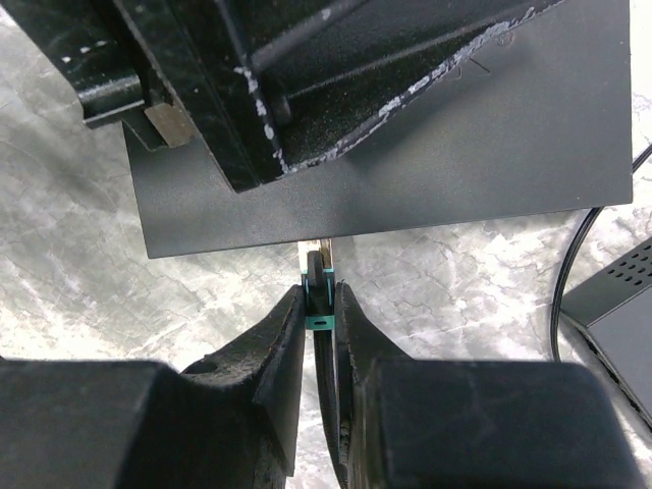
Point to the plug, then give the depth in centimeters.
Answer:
(321, 277), 14.3 centimeters

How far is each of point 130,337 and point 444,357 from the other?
0.135 m

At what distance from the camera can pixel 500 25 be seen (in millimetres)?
79

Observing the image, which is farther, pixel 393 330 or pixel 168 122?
pixel 393 330

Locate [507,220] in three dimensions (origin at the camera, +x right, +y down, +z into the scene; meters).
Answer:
(0.067, -0.008, 0.153)

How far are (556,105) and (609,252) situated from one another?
69 mm

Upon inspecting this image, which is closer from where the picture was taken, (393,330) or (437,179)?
(437,179)

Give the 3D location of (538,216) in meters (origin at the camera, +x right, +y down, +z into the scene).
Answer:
(0.078, -0.010, 0.152)

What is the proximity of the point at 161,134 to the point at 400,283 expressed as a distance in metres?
0.115

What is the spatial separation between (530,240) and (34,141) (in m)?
0.203

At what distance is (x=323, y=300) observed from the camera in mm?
141

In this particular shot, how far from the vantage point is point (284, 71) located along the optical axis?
0.070 metres

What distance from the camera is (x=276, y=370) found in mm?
80

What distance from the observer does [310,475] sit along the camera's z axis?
18.1 cm

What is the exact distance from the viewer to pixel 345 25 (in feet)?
0.222

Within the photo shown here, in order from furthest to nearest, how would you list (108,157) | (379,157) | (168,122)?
(108,157), (379,157), (168,122)

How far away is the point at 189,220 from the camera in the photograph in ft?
0.455

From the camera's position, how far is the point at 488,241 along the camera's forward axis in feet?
0.510

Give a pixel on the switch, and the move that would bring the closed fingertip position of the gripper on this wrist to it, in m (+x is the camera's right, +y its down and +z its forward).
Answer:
(458, 153), offset (0.044, -0.046, -0.026)
